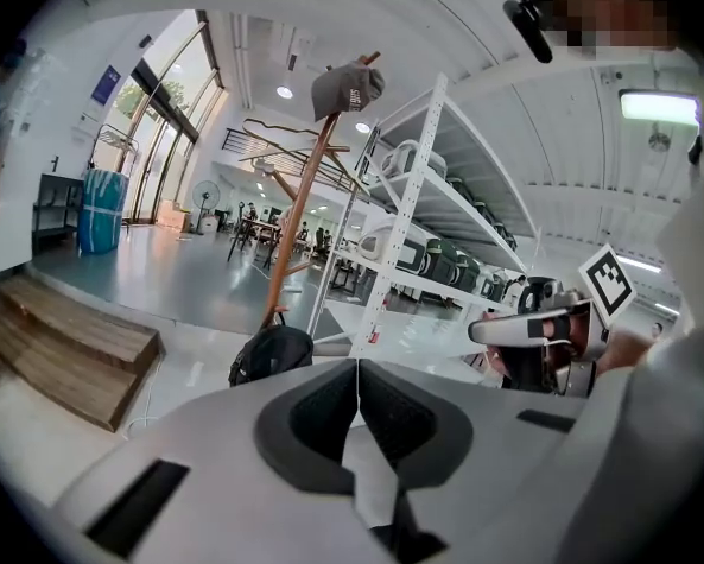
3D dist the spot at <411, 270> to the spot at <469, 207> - 0.44 meters
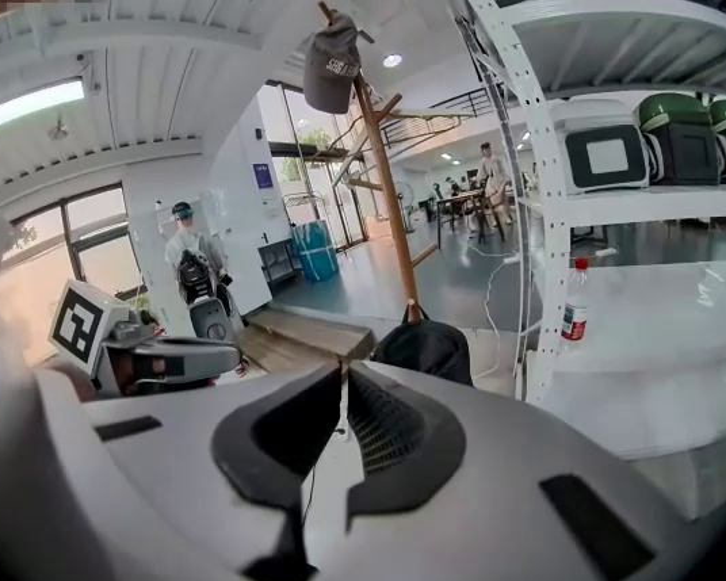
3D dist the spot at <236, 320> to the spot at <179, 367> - 2.76 meters
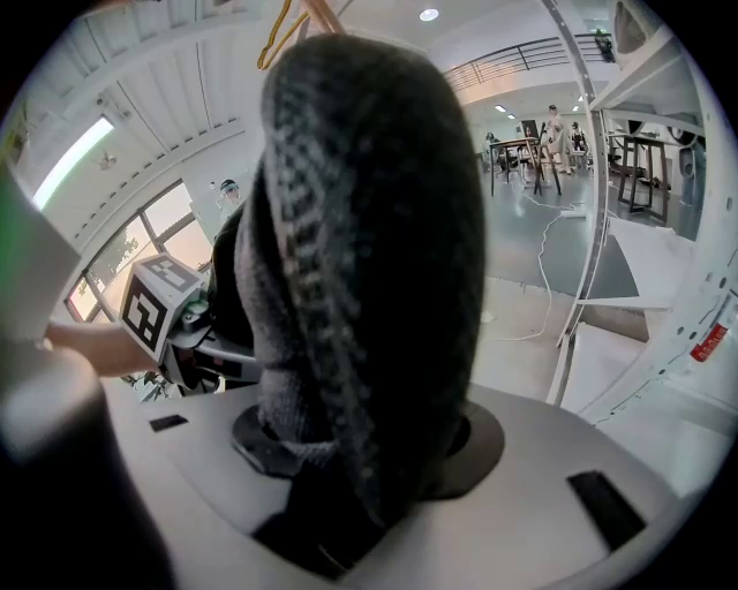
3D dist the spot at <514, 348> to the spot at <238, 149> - 3.93 meters
